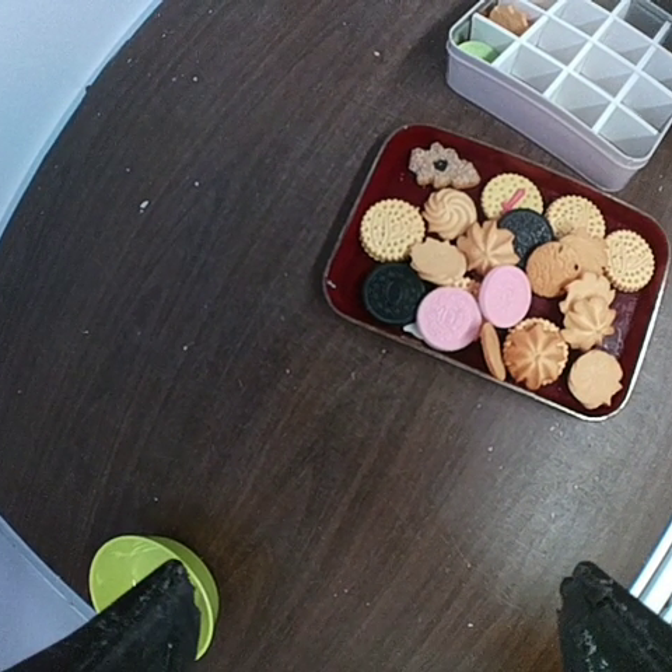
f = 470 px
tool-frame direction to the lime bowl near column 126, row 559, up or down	down
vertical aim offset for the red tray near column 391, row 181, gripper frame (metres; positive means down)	-0.06
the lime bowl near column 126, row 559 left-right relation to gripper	left
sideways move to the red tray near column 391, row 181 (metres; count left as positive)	-0.01
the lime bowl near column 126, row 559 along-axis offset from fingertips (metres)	0.16
